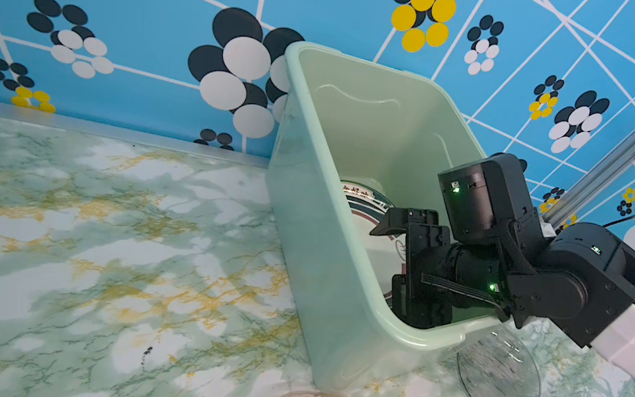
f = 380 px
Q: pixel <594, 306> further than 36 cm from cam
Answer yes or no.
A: No.
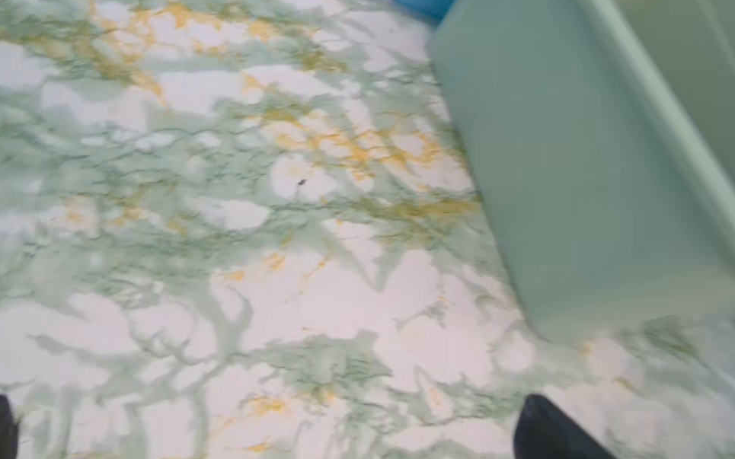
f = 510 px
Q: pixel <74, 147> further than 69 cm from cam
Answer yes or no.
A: No.
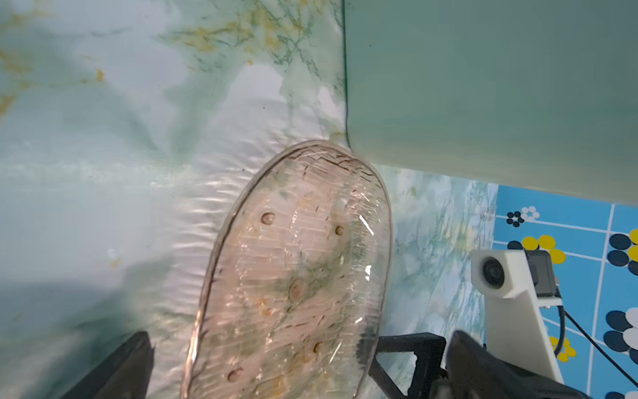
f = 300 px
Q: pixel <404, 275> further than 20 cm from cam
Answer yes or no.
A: Yes.
